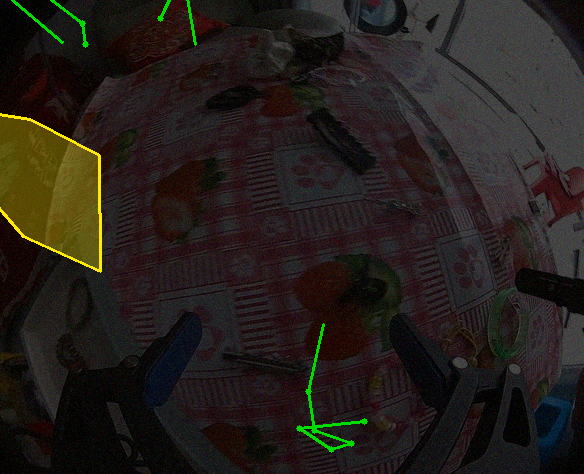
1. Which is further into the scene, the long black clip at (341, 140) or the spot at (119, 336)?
the long black clip at (341, 140)
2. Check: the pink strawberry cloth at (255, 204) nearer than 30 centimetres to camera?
yes
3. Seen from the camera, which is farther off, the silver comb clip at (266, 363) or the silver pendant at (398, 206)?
the silver pendant
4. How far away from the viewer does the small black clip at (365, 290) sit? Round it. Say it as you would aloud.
sixteen centimetres
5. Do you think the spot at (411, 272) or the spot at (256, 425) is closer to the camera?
the spot at (256, 425)
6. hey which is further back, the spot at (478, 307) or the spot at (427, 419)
the spot at (478, 307)
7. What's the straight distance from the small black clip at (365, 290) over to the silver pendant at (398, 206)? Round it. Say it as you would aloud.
eight centimetres
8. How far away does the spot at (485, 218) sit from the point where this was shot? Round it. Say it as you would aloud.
eighteen centimetres
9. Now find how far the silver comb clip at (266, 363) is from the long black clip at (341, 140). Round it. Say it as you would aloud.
twenty-one centimetres
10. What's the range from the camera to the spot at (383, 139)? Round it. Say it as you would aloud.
twenty-one centimetres
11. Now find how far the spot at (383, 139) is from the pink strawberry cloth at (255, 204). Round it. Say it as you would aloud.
sixteen centimetres
